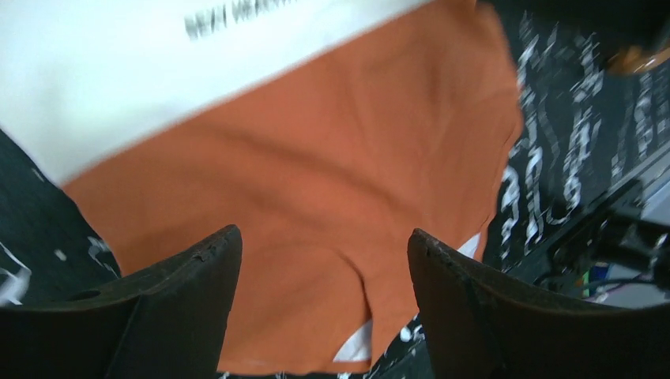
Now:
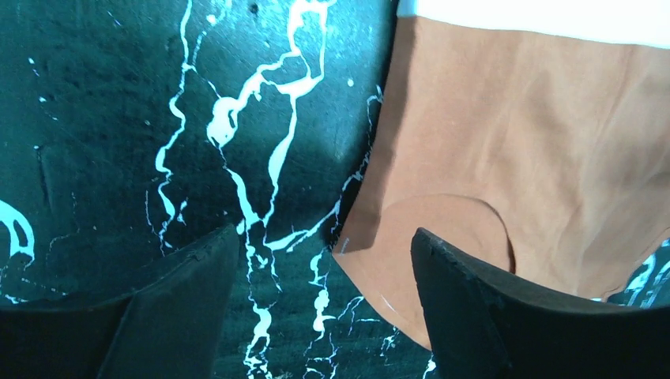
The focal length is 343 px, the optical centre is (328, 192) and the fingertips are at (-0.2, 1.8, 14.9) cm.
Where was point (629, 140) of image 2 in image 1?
[398, 111]
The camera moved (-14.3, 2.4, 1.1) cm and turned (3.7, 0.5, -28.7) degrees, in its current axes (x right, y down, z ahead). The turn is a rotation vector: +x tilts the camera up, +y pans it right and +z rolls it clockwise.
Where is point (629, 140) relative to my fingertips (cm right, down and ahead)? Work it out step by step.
Same point in image 1: (398, 111)
Lens distortion: small
With the camera's turn undone = (398, 111) rotated by (-3.7, -0.5, 28.7) degrees = (419, 175)
Disparity in x = 419 - 629 = -210 px
Pixels from centre = 419 - 328 = 91 px
Depth = (focal length * move right - pixels from centre * move ahead) / disparity = (343 * (-14.3) - 91 * 1.1) / (-210) = (-4904.9 - 100.1) / (-210) = -5005 / (-210) = 23.8 cm
Right of the camera: about 21.2 cm
Down from the camera: about -3.7 cm
From the fingertips = (right, down, depth) - fingertips = (21.2, -3.7, 23.8) - (-0.2, 1.8, 14.9) = (21.4, -5.5, 8.9) cm
Is that point where the fingertips would close? no
